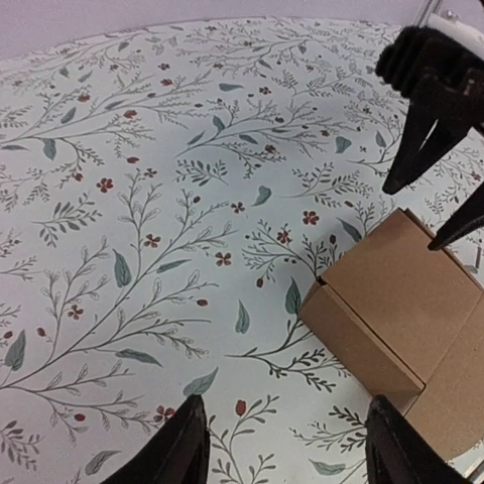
Follow the gripper's pointing line: does it get within 5 centimetres of the box at pixel (432, 342)?
no
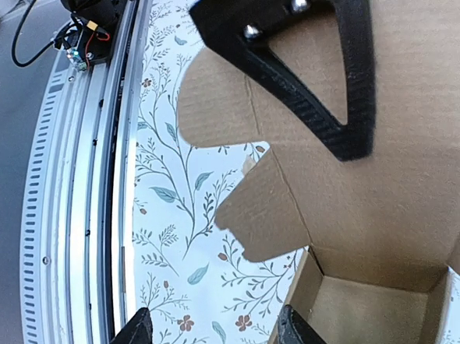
Follow the gripper's pointing line: does it get within 4 centimetres of the box at pixel (377, 217)?
no
